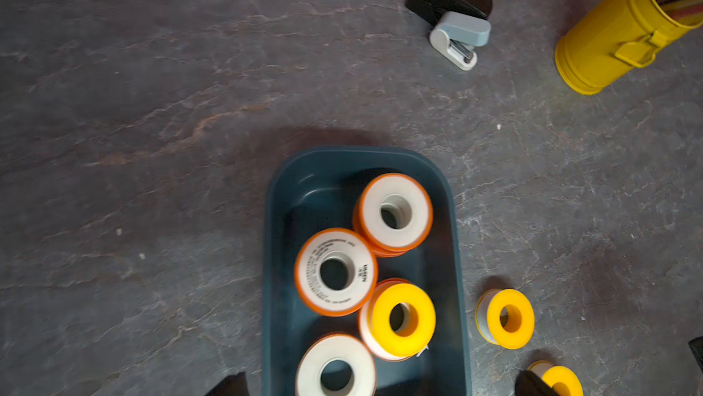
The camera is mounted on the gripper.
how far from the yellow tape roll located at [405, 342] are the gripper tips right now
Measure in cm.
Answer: approx. 15.0 centimeters
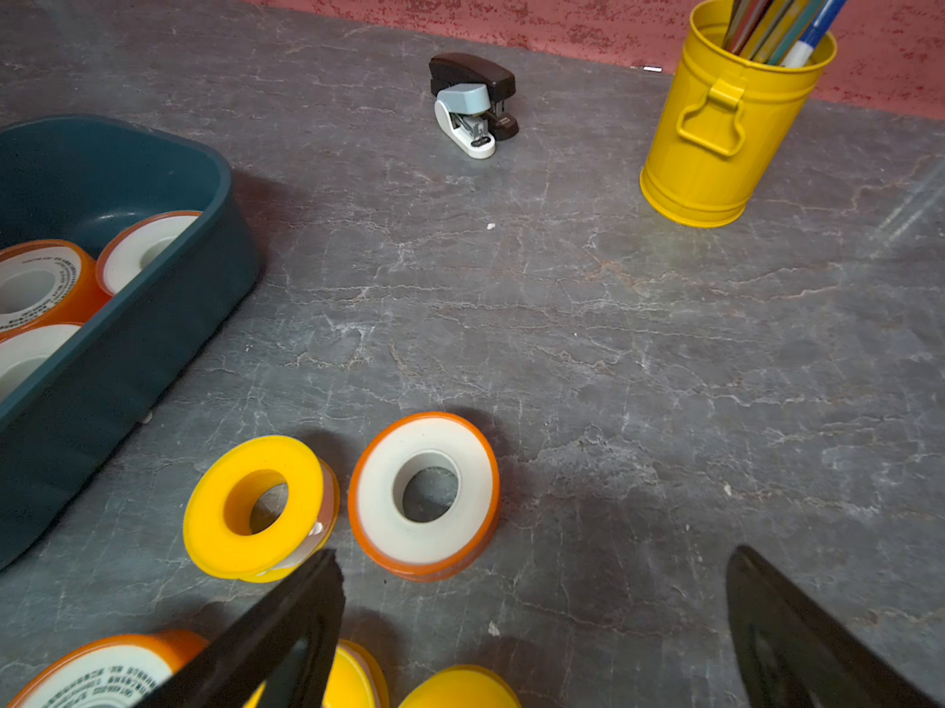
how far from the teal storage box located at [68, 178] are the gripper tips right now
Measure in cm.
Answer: approx. 38.1 centimeters
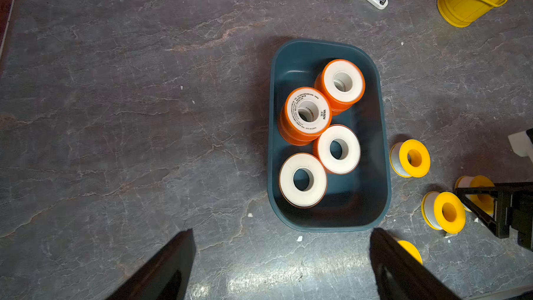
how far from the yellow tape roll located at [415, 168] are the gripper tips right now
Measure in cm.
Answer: approx. 31.5 centimeters
